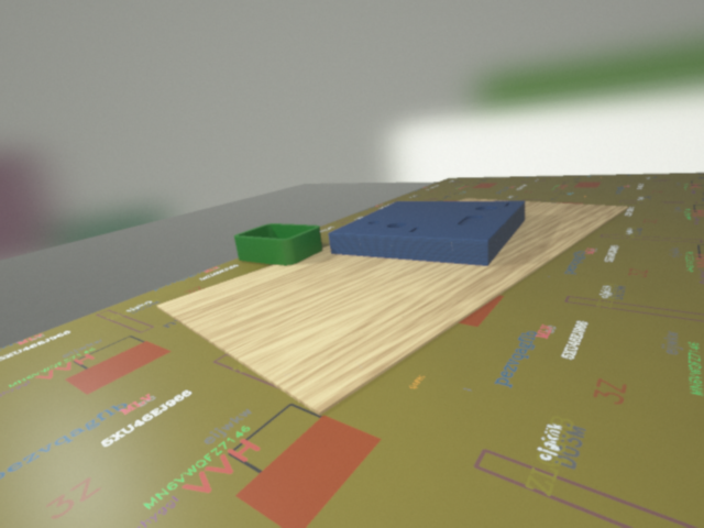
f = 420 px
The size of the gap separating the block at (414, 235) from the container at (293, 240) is 0.020 meters.
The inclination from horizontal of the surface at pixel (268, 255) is 90 degrees.
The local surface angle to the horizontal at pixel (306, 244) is 90 degrees.
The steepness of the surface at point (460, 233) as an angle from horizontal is 1 degree.
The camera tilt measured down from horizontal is 18 degrees.
